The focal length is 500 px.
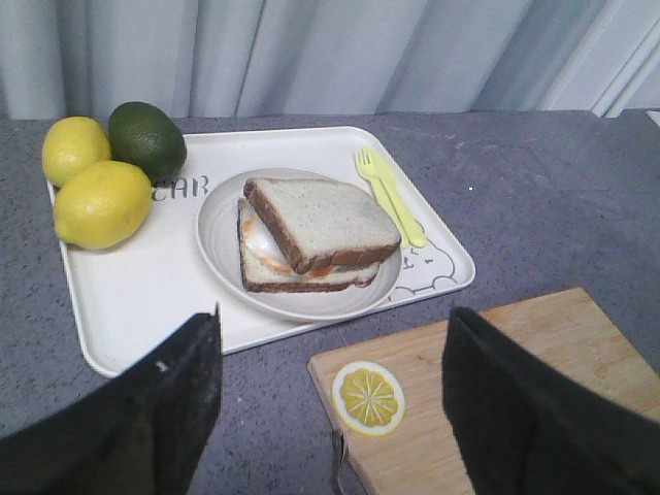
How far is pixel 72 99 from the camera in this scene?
54.1 centimetres

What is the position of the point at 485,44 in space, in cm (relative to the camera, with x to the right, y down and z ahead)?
(22.5, -26.2, 74.3)

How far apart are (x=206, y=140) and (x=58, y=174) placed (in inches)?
6.63

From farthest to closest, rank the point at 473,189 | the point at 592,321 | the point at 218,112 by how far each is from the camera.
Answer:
the point at 473,189 > the point at 218,112 > the point at 592,321

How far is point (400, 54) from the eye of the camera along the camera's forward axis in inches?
26.98

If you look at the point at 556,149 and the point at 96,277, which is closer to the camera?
the point at 96,277

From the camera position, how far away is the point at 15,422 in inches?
12.83

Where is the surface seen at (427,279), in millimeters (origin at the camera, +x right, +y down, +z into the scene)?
(97, 56, 511)

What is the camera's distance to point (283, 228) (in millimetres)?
415

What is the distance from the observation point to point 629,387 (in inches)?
18.45

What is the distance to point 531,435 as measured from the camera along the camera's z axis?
7.7cm

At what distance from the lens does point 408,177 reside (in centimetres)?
62.9

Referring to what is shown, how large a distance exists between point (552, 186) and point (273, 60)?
16.30 inches

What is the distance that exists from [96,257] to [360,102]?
43.3 centimetres

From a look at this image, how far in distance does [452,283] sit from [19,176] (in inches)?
16.61

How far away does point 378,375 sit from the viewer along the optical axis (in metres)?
0.399

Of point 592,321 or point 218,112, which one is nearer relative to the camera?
point 592,321

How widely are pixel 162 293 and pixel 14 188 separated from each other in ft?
0.559

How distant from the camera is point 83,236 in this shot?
15.68 inches

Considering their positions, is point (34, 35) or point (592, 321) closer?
point (34, 35)

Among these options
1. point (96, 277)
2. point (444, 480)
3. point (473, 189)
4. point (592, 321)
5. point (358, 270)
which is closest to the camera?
point (444, 480)

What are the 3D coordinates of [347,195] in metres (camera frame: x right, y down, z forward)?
(0.016, -0.029, 0.498)

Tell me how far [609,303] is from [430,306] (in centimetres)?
22.5
